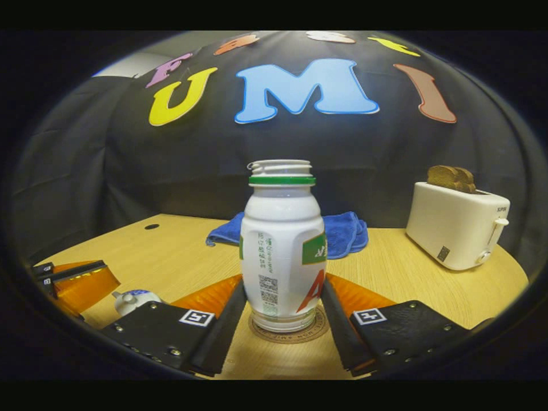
How far is the spot at (240, 302) from where the picture was taken in cm? 11.1 cm
How far is the spot at (355, 330) from where the picture was taken in cm? 6.1 cm
How far is the spot at (256, 310) from where the picture was taken in cm? 11.9 cm
How far is the spot at (261, 251) from where the picture was taken in cm? 10.2 cm
How far is the spot at (363, 159) from where the picture was taken in cm? 38.6 cm
